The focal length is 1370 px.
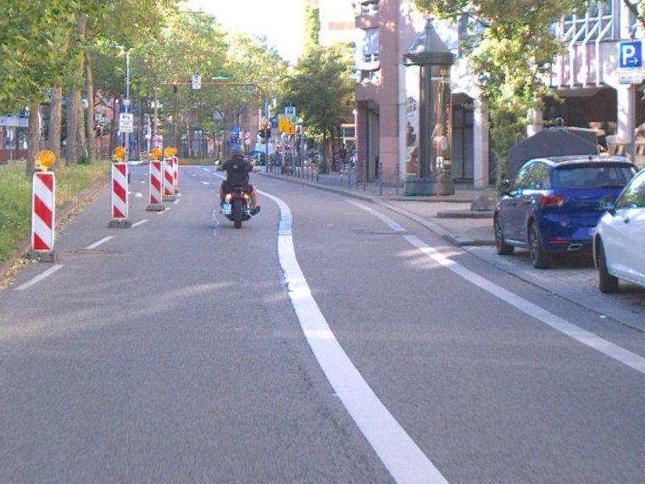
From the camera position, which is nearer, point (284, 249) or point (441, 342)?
point (441, 342)

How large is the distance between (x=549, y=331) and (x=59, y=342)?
4332mm

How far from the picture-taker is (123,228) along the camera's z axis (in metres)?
26.1

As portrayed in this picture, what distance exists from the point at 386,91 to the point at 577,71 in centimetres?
1169

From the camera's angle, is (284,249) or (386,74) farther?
(386,74)

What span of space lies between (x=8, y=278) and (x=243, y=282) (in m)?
2.72

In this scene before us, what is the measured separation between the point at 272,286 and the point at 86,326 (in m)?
3.99

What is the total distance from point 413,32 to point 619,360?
147ft

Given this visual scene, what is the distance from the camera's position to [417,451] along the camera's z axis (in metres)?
7.16

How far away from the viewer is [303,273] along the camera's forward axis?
1719 cm

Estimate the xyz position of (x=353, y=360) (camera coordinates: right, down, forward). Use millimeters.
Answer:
(221, 824, 10145)

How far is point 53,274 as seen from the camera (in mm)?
16499

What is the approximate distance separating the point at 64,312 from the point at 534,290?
230 inches

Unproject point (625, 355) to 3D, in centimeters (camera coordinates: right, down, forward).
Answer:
(232, 83, 1089)

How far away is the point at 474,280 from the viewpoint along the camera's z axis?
17.0 metres

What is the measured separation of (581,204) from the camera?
60.2 ft

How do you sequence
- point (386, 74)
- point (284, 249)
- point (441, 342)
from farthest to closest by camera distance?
point (386, 74) > point (284, 249) > point (441, 342)

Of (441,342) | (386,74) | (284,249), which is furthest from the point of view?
(386,74)

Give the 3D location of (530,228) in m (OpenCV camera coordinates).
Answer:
(2.85, -0.19, 19.24)

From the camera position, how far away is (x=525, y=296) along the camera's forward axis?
50.1 feet

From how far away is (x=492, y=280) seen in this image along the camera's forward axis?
17041 millimetres

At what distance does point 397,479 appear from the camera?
6693mm
